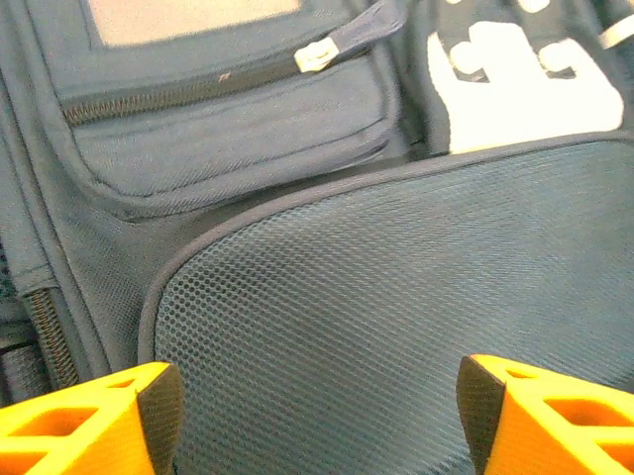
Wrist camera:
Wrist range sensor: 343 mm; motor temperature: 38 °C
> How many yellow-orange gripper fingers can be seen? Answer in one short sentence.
Two gripper fingers can be seen.
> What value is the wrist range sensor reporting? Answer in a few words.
343 mm
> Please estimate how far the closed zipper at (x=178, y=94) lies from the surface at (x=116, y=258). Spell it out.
six centimetres
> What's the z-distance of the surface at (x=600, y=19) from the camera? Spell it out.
twenty-one centimetres
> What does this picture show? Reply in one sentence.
It is a close-up of dark grey fabric with mesh, zippers and a pocket, like part of a backpack or bag, with parts of a gripper at the bottom corners.
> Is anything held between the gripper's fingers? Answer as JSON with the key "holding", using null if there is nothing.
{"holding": null}
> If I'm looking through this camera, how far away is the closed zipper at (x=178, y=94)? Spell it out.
thirteen centimetres
